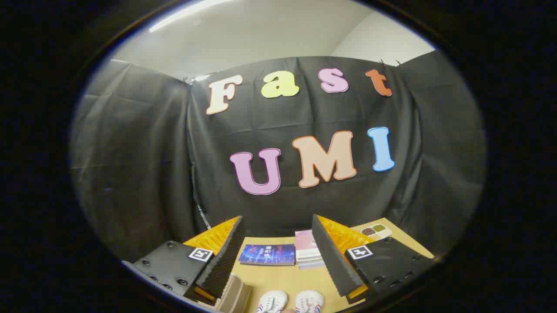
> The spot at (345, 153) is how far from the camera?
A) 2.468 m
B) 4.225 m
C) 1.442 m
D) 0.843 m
D) 0.843 m
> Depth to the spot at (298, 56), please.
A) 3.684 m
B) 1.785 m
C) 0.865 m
C) 0.865 m
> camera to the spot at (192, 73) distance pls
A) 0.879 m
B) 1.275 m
A) 0.879 m
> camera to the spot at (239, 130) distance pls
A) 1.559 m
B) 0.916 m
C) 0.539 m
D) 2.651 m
B) 0.916 m
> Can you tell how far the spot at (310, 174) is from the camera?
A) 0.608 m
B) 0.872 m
B) 0.872 m
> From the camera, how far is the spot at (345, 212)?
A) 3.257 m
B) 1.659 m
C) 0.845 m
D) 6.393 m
C) 0.845 m
